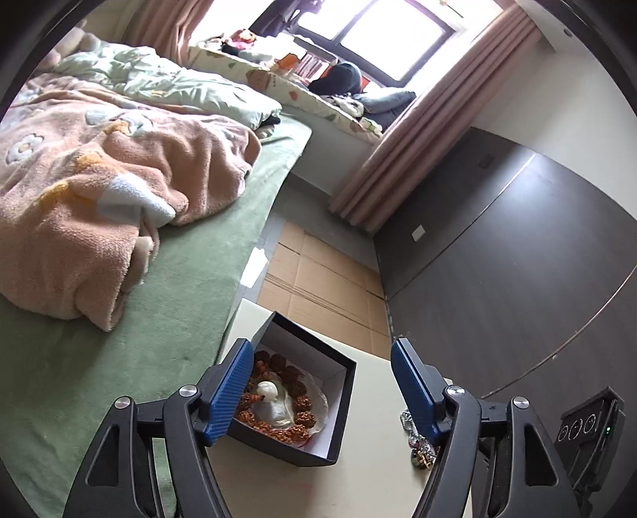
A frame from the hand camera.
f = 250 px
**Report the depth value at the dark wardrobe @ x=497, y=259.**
Its depth is about 78.7 centimetres.

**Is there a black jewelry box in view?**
yep

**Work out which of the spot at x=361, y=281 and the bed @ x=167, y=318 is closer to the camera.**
That would be the bed @ x=167, y=318.

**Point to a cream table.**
x=370, y=478

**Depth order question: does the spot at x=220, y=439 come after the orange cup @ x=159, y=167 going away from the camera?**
I can't find the orange cup in this picture.

